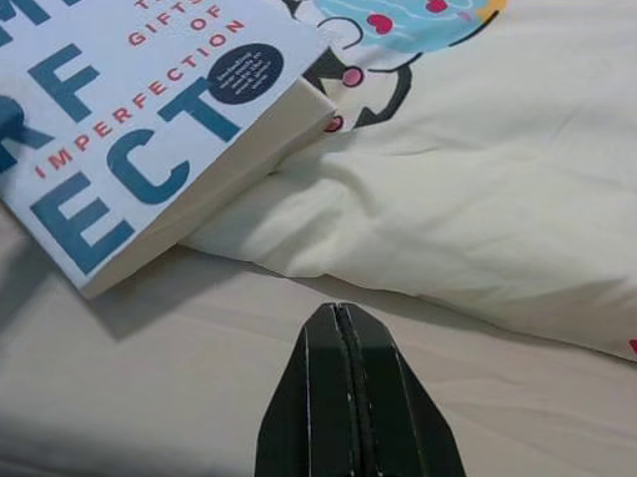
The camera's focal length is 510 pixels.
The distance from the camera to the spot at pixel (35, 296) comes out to 206 millimeters.
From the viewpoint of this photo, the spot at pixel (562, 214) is 212 millimeters away.
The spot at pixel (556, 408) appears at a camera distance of 202 millimeters.
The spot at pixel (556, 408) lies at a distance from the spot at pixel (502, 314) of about 42 millimeters.
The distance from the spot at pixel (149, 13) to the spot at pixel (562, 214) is 201 millimeters.
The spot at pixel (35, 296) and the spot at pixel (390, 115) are 174 millimeters apart.
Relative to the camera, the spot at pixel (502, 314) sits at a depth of 205 millimeters.
